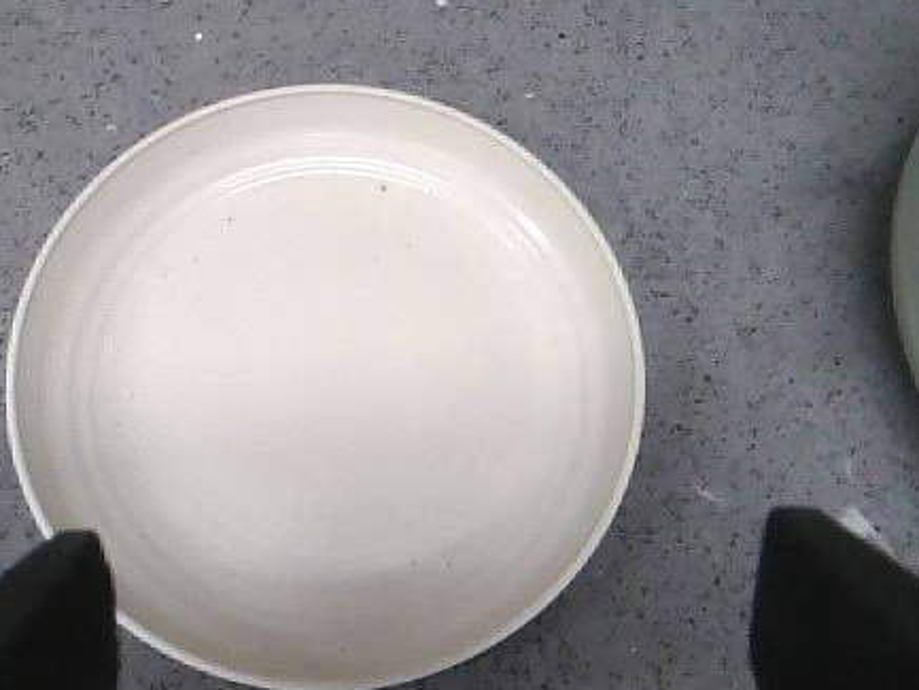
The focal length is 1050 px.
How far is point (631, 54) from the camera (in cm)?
41.5
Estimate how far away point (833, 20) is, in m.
0.428
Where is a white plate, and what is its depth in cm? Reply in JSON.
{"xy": [325, 364], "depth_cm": 35.1}
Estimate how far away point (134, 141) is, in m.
0.378
